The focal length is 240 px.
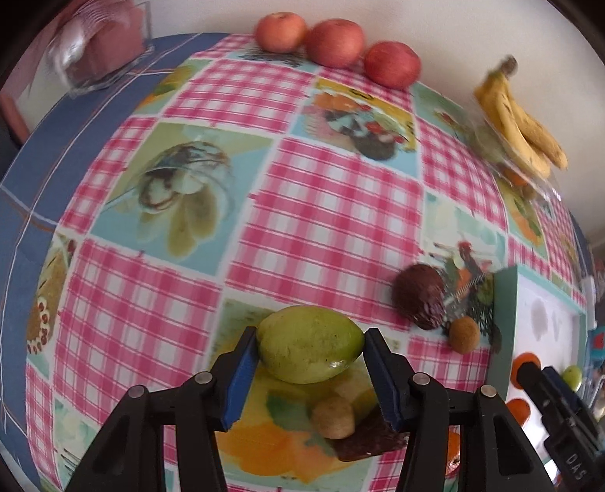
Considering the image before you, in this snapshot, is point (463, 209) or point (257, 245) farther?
point (463, 209)

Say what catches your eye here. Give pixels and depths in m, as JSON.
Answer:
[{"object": "small tan fruit", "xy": [332, 417], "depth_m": 0.096}, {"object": "green fruit", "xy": [310, 348], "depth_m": 0.091}, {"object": "dark date", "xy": [369, 442], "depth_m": 0.090}]

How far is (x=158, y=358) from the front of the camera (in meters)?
0.108

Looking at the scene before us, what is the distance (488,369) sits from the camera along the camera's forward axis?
133 mm

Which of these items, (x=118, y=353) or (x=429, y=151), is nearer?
(x=118, y=353)

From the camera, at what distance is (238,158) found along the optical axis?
0.162 meters

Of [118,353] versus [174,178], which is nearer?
[118,353]

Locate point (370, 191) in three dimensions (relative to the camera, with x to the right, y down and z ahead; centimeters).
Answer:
(5.0, -4.1, 17.0)

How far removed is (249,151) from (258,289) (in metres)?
0.102

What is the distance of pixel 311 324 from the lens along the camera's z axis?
0.097 metres

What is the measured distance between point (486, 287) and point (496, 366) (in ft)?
0.233

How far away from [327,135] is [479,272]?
175 mm

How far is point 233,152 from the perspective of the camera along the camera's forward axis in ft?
0.537

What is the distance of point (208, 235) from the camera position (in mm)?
140

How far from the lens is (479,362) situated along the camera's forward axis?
137mm

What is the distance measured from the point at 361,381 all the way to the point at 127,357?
0.471 ft

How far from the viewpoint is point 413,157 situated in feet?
0.630

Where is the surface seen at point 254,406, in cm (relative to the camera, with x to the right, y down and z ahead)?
(-2.7, 8.7, 10.8)
